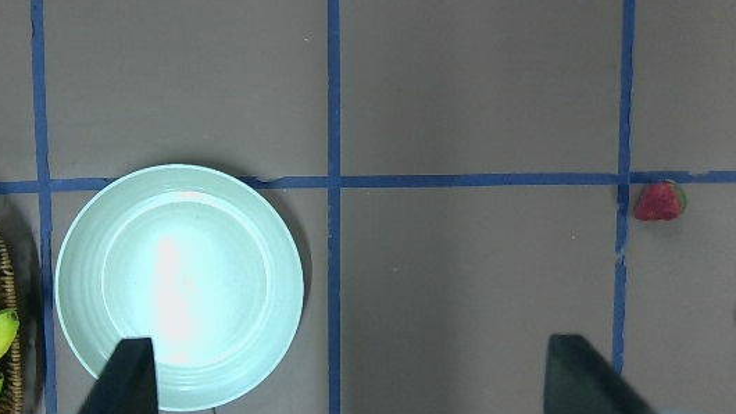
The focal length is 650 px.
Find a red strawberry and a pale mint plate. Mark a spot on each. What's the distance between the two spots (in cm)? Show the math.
Red strawberry: pixel (663, 199), depth ~ 50.9 cm
Pale mint plate: pixel (178, 257), depth ~ 53.4 cm
Gap across the image ~ 38.8 cm
Depth gap = 53.4 - 50.9 = 2.5 cm
Straight-line distance = sqrt(gap across the image**2 + depth gap**2) = sqrt(38.8**2 + 2.5**2) = 38.9 cm
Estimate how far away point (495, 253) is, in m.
0.54
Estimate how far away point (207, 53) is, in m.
0.53
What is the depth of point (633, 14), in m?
0.52
